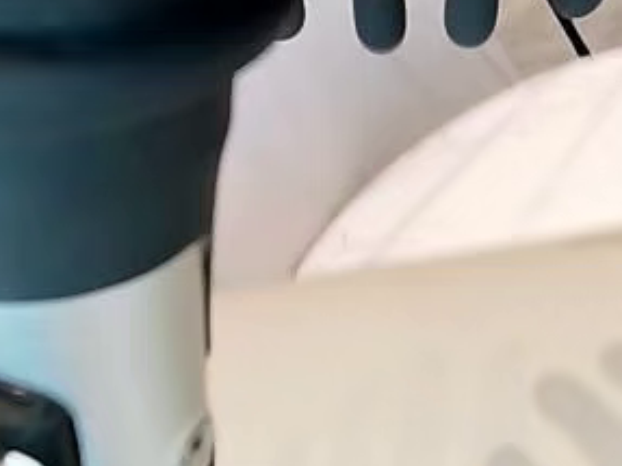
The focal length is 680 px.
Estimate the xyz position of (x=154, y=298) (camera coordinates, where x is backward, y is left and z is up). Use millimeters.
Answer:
(-50, 11, -5)

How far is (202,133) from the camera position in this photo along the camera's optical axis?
0.050 meters

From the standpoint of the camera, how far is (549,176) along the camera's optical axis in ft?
2.097

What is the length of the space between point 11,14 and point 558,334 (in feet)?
0.593

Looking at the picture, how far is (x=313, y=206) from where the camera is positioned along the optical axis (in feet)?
3.221

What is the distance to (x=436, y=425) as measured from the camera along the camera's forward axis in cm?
20.2

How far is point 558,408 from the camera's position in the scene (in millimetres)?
180

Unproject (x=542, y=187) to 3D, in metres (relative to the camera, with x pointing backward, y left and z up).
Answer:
(-0.634, -0.219, 0.043)

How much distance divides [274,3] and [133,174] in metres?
0.018

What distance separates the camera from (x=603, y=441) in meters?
0.166

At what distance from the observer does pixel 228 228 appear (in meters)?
0.893

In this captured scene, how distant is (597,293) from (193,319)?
0.167 m

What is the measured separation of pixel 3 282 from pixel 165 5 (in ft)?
0.072

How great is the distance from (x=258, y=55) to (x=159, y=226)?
16 mm

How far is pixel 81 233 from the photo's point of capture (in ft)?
0.157

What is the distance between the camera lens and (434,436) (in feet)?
0.656

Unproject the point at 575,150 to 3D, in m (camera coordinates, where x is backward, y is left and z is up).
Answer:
(-0.639, -0.253, 0.079)
